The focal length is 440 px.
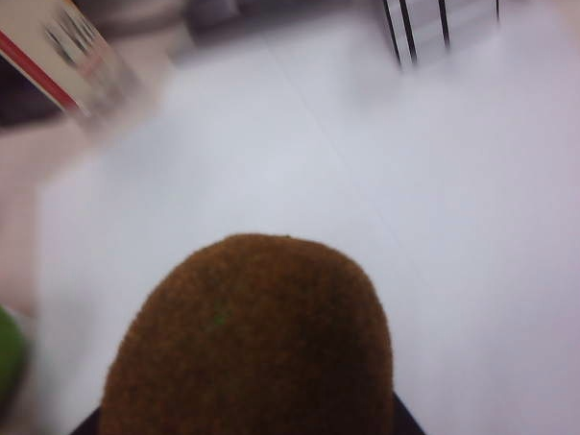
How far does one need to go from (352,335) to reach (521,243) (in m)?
0.14

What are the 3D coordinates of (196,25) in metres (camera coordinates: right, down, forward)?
(-0.074, -0.152, 0.348)

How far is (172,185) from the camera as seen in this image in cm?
29.4

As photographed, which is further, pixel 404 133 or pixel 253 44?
pixel 253 44

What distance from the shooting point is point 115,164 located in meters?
0.33

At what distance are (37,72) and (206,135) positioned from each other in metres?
0.13

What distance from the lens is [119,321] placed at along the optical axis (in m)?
0.25

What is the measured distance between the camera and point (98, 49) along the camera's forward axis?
0.33 metres

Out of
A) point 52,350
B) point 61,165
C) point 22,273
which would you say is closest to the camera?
point 52,350

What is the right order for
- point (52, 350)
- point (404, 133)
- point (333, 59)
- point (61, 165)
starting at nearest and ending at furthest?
point (404, 133) → point (52, 350) → point (333, 59) → point (61, 165)

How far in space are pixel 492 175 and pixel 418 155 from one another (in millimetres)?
38

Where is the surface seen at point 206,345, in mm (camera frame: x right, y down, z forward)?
(-13, 20, 70)

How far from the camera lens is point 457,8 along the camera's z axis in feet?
0.75

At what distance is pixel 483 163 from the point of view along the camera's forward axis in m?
0.21

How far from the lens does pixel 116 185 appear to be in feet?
1.05

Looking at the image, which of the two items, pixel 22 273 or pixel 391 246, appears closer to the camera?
pixel 391 246

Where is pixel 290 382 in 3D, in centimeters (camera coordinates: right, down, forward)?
(0.0, 2.5, 6.7)

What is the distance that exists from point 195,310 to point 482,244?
6.00 inches

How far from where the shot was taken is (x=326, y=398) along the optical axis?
0.222 feet

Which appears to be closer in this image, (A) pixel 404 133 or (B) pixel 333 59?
(A) pixel 404 133

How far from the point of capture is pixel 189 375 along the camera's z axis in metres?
0.07

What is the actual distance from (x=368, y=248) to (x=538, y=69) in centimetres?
12.5

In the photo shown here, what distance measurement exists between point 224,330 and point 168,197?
232 mm
